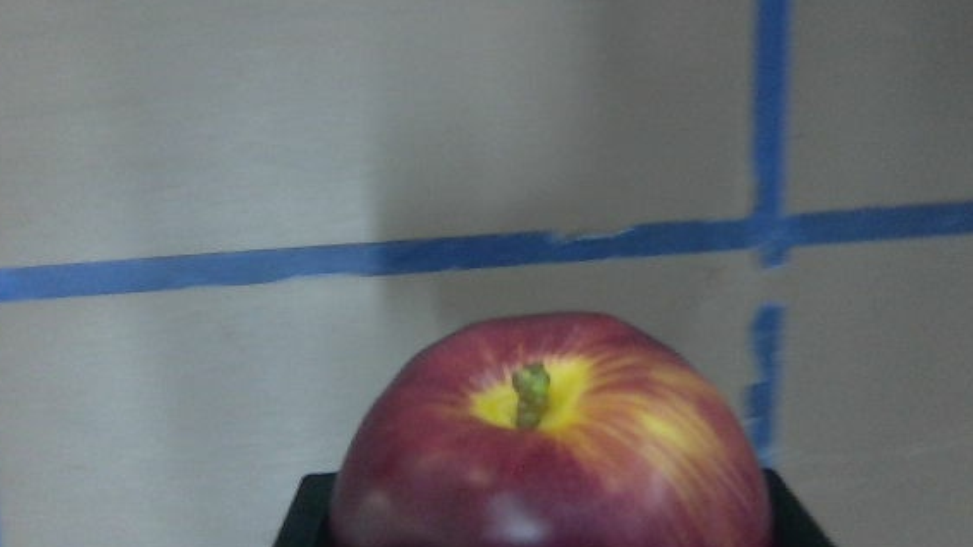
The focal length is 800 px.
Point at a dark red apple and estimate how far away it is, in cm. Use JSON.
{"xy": [581, 489], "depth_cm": 12.7}
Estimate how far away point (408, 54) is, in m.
0.225
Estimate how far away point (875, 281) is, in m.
0.238
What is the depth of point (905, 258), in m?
0.237
